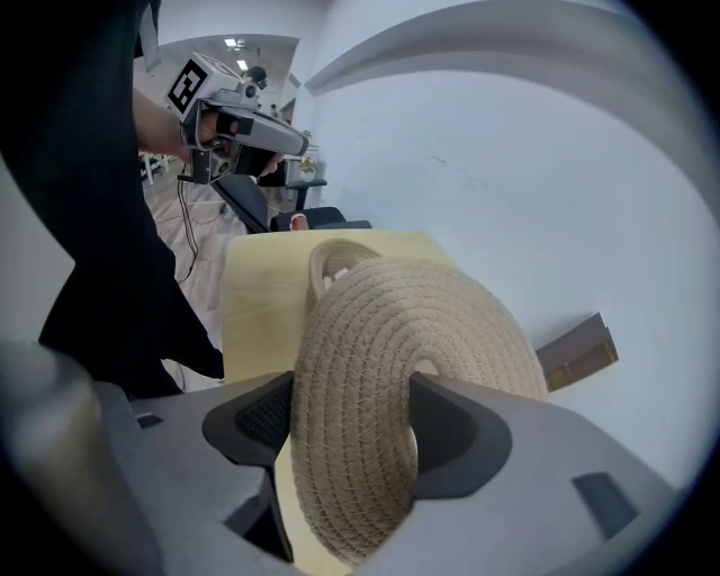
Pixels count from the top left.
Q: What's the camera depth reading for the point at (365, 185), in inches? Round it.
A: Roughly 34 in from the viewpoint.
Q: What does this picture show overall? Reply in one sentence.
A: A gripper's jaws hold a woven, coiled oval item above a pale yellow table, while a person in dark clothing holds another gripper device nearby.
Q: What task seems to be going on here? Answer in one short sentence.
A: A woven item is being picked up or moved with a gripper at a table.
Q: Let me know how far beyond the point at (394, 376) the point at (276, 349) sits along the viewing direction. In inches, please. Round it.
A: Depth difference is 5 in.
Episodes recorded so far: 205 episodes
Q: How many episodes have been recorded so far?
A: 205 episodes
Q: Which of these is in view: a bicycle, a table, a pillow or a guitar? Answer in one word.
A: Table
Q: the point at (384, 227) further than 20 in from cam
(yes/no)
A: yes
Q: Is the point at (327, 203) farther from the camera than the point near (395, 383)? (yes/no)
A: yes
